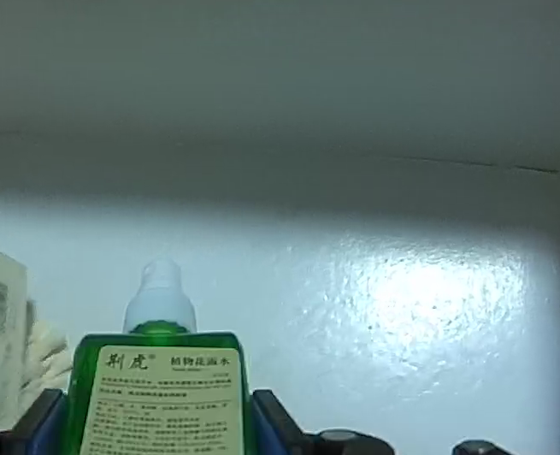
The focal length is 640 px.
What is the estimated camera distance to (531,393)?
204 millimetres

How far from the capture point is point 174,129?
0.24 meters

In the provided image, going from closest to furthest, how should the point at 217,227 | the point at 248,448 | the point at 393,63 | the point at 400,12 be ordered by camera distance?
the point at 248,448, the point at 400,12, the point at 393,63, the point at 217,227

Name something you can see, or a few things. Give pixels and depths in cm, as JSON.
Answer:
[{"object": "green bottle", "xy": [157, 437], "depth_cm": 11.8}]

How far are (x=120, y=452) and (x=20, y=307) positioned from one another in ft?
0.33

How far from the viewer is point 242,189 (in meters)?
0.23

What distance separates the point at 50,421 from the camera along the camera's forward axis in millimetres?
111

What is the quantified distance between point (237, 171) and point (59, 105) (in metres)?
0.07

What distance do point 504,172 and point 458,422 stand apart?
0.10 meters

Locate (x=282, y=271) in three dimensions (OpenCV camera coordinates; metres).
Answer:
(0.001, 0.015, 0.222)

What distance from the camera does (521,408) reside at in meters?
0.20

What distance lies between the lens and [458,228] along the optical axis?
22.9 cm

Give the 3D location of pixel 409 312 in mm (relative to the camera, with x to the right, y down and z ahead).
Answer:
(45, 28, 216)

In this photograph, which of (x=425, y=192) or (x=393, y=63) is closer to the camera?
(x=393, y=63)

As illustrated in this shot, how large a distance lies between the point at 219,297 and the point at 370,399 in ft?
0.20

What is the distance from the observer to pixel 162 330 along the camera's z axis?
14.6 cm

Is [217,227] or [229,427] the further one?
[217,227]

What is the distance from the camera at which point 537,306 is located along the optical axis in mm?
217
